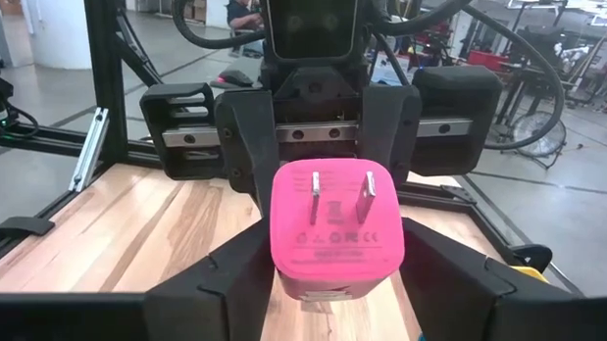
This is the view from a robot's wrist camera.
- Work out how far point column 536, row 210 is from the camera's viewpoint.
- Point column 536, row 210 sits about 108 inches away.
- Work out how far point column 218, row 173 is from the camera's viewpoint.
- Point column 218, row 173 sits about 8 inches away.
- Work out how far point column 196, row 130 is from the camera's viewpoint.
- Point column 196, row 130 sits about 7 inches away.
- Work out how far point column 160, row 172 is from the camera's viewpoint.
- Point column 160, row 172 sits about 24 inches away.
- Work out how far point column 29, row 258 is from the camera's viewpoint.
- Point column 29, row 258 sits about 15 inches away.
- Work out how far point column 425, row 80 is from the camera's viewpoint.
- Point column 425, row 80 sits about 7 inches away.
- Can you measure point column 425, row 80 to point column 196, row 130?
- Roughly 5 inches in a straight line.
